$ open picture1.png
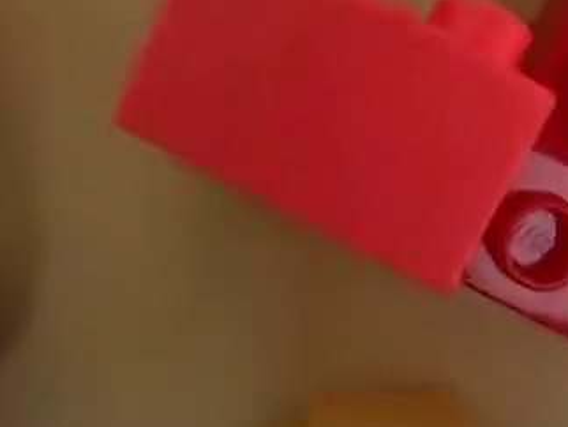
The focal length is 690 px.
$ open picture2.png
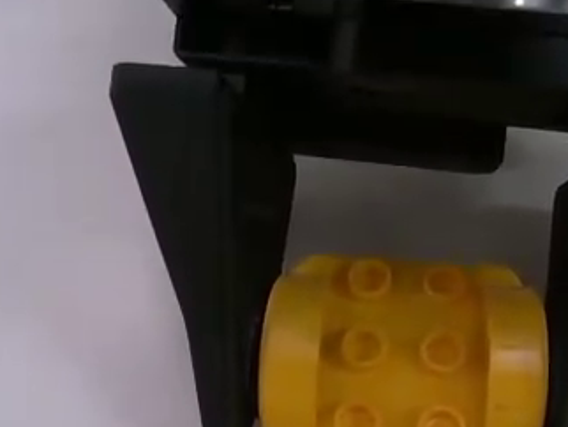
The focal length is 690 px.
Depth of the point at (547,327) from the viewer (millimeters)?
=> 131 mm
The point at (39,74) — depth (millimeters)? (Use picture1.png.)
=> 92 mm
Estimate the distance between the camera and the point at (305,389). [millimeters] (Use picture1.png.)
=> 92 mm
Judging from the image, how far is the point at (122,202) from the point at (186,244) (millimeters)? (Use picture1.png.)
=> 10 mm
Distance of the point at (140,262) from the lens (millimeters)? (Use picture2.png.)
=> 182 mm
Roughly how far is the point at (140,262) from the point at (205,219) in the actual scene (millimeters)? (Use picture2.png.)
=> 67 mm
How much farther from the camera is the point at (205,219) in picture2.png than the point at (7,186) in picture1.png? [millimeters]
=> 27 mm
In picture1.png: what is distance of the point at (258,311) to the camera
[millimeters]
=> 91 mm
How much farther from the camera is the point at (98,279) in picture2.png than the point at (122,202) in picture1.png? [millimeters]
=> 88 mm
